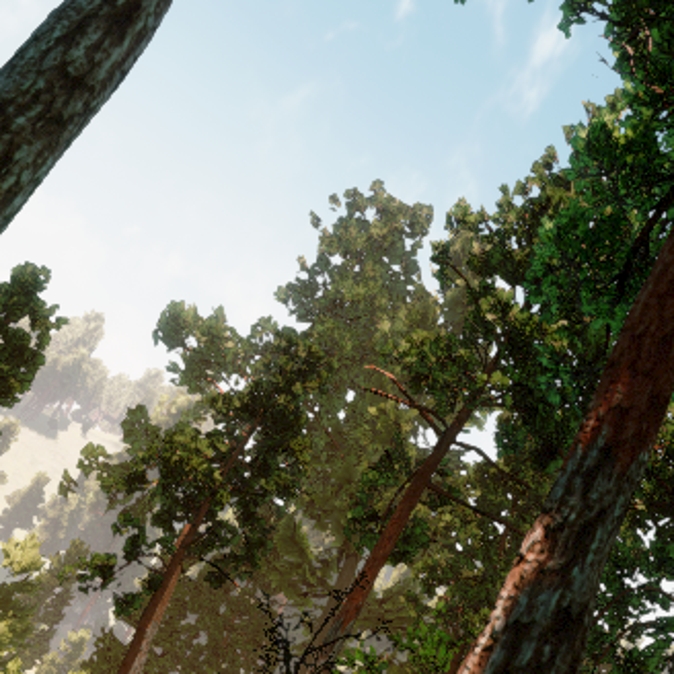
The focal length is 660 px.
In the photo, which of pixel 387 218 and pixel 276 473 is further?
pixel 387 218

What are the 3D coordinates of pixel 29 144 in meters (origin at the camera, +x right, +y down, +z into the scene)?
(-3.05, -1.96, 7.26)

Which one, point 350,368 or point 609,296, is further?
point 350,368

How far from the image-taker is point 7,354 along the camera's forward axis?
3444 cm

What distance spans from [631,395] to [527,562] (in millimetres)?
1240

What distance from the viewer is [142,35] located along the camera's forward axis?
26.9 feet

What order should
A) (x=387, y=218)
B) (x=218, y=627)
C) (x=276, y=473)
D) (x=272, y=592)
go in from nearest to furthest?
1. (x=276, y=473)
2. (x=218, y=627)
3. (x=272, y=592)
4. (x=387, y=218)

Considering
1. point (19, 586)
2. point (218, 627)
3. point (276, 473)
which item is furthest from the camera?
point (218, 627)

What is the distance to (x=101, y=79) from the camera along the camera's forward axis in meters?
7.78

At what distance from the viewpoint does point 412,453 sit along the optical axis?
58299mm

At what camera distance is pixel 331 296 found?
59392 millimetres

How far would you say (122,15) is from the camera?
26.0ft

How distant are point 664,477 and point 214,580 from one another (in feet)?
74.3

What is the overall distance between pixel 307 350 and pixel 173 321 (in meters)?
24.8

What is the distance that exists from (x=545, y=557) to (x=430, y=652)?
26928 mm

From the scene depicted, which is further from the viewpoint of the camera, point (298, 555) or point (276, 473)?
point (298, 555)

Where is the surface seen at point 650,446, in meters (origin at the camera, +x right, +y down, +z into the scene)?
(1.91, 0.67, 3.74)

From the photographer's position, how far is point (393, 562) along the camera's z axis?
29.8m

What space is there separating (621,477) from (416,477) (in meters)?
23.9

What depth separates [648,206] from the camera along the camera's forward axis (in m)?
7.64

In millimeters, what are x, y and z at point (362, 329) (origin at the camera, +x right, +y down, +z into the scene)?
(3084, -697, 66316)

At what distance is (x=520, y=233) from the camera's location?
96.6 feet

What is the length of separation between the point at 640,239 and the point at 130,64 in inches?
251
